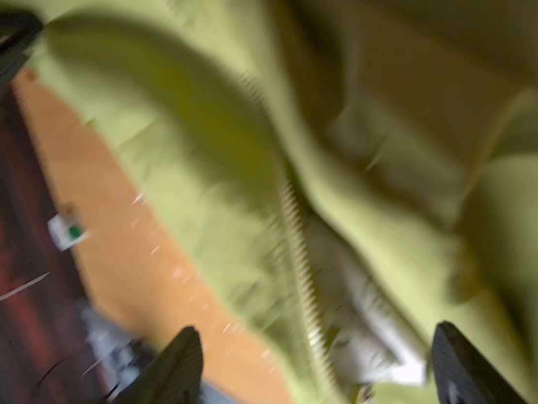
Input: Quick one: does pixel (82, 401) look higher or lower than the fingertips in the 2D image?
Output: Lower
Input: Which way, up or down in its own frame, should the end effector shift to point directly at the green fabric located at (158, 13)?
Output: Up
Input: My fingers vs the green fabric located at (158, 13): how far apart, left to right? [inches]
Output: Left 3.8 inches
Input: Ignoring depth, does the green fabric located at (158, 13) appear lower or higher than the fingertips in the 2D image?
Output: Higher
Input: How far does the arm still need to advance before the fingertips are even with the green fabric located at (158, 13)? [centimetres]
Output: Approx. 16.7 centimetres
